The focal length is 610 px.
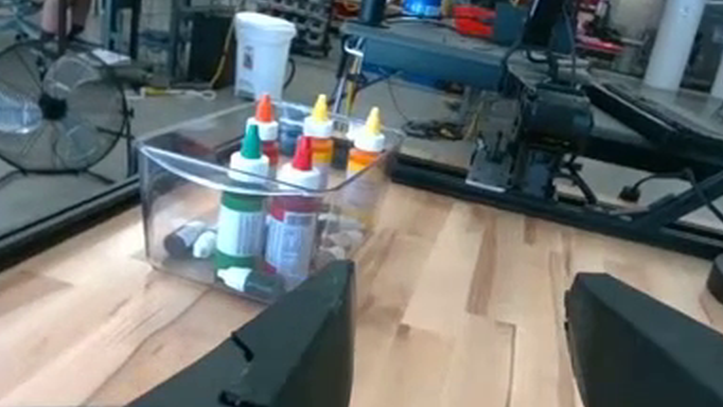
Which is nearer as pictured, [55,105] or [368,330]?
[368,330]

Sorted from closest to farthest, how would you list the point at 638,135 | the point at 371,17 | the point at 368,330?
the point at 368,330 → the point at 638,135 → the point at 371,17

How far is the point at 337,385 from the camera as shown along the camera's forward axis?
3.53 inches

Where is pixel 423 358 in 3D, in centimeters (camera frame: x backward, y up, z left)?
(-38.6, -9.8, -3.9)

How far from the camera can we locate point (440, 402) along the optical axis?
1.142 feet

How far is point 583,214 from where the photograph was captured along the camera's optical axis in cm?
69.7

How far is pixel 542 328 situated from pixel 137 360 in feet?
0.897

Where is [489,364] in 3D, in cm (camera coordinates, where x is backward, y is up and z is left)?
(-39.3, -10.4, -8.3)

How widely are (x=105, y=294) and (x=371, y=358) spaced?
0.573 ft

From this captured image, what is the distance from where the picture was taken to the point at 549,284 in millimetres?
517

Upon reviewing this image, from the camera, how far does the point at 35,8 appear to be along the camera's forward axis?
12.260 ft

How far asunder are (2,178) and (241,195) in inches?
98.44

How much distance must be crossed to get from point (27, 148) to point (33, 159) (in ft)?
0.166

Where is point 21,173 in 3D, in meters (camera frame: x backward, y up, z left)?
(-2.603, 0.125, 1.378)

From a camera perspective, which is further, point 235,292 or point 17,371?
point 235,292

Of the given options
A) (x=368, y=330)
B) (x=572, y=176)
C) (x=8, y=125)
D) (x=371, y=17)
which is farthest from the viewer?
(x=8, y=125)

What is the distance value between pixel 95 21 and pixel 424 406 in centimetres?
394.3

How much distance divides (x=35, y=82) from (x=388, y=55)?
2012 mm

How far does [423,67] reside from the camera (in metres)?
1.112

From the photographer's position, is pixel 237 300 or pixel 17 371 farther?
pixel 237 300

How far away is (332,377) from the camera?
8.5 centimetres

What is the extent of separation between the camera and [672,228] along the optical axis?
727 millimetres

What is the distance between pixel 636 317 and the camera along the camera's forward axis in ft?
0.266
